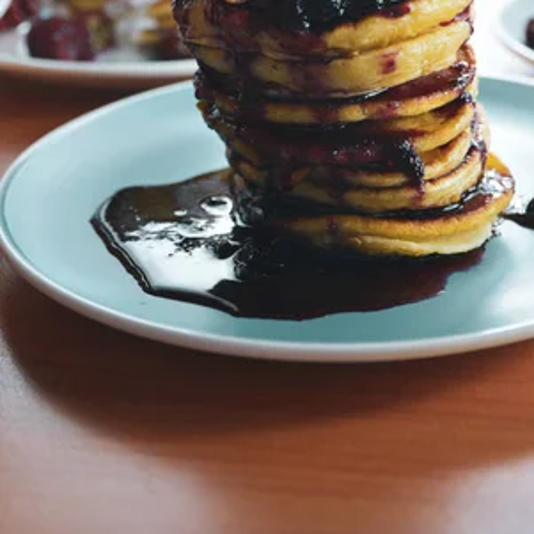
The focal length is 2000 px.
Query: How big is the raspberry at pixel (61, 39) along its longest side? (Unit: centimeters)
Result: About 2.6 cm.
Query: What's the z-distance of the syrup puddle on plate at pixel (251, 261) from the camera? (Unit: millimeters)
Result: About 551 mm.
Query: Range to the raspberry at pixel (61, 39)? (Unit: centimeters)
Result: About 78.3 cm.
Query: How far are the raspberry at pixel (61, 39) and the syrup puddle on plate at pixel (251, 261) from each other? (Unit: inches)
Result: About 10.1 in.
